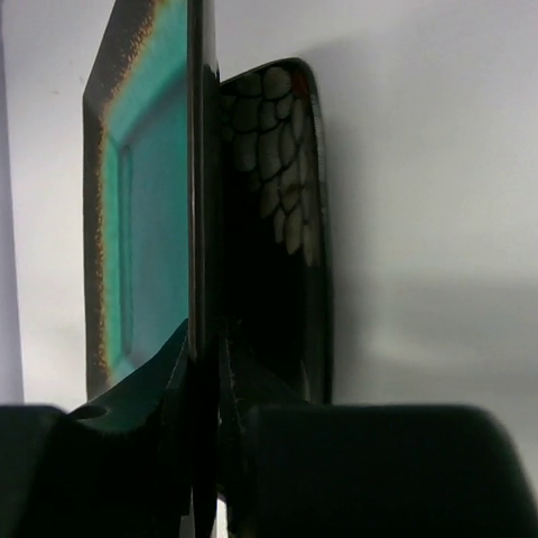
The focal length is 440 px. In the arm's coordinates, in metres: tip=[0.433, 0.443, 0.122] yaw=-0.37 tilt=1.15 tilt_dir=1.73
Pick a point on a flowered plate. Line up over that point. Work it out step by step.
Flowered plate: pixel (283, 202)
Spot straight below the gripper: (298, 321)
Error right in the picture ~ -0.003 m
Error up in the picture ~ 0.048 m
Picture right, in the arm's axes = (cos(yaw), sin(yaw)) = (cos(-0.37), sin(-0.37)) = (0.932, -0.362)
Picture up, in the arm's axes = (-sin(yaw), cos(yaw)) = (0.362, 0.932)
Move = error right * picture right + error up * picture up = -0.003 * (0.932, -0.362) + 0.048 * (0.362, 0.932) = (0.015, 0.046) m
Target = tip + move = (0.433, 0.443) + (0.015, 0.046) = (0.448, 0.489) m
Distance to move = sqrt(0.015**2 + 0.046**2) = 0.048 m
Lined up before the move (within 0.02 m)? 0.048 >= 0.02, so no
